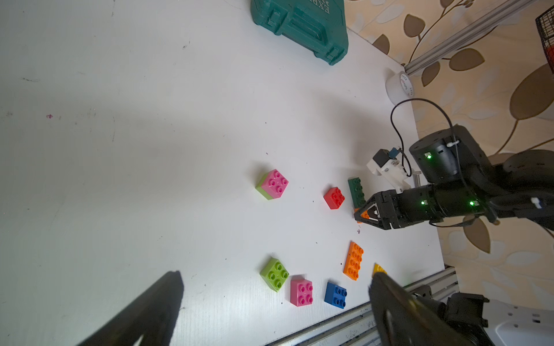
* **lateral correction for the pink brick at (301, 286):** right
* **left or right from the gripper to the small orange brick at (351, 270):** right
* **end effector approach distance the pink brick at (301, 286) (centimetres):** 13.7
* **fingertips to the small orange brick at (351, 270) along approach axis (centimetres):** 19.6
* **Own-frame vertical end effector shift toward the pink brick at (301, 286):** down
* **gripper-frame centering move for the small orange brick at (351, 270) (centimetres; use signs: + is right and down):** [15.1, 24.8]
